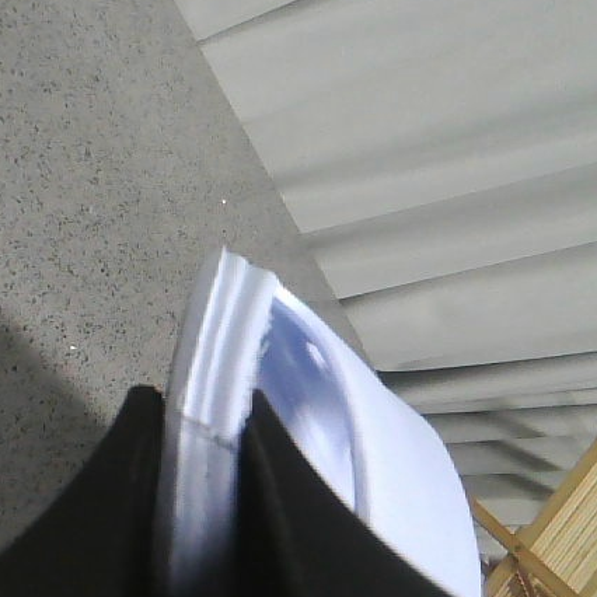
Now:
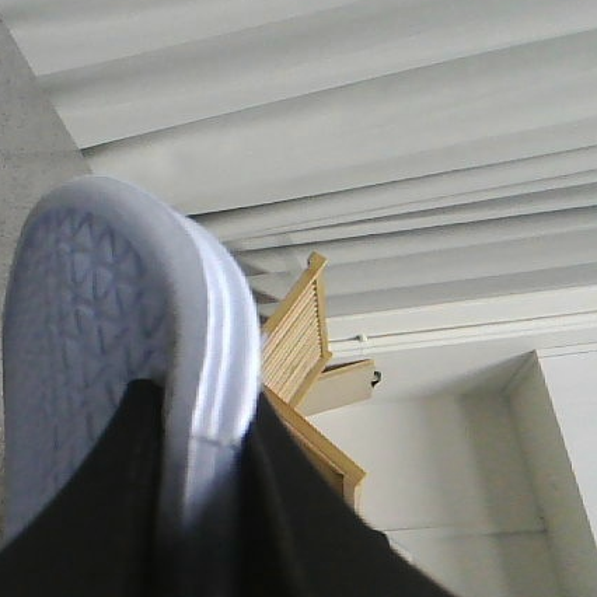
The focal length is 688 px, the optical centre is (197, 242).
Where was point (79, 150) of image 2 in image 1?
[337, 300]
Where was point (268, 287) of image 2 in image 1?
[549, 453]
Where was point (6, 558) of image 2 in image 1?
on the gripper
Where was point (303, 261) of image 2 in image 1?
[591, 425]
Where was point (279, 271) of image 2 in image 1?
[560, 434]
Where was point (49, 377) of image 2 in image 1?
hidden
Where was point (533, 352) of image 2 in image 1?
out of view
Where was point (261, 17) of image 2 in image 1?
[537, 170]
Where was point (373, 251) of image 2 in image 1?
out of view
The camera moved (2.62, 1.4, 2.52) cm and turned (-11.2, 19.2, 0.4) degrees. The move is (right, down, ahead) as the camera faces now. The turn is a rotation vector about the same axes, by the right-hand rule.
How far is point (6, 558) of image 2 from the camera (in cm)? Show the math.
Same point in image 1: it moves with the camera, so can't triangulate
Estimated depth ~ 6.8 cm
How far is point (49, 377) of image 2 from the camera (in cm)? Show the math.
Same point in image 1: hidden, so can't triangulate
Estimated depth ~ 15.3 cm
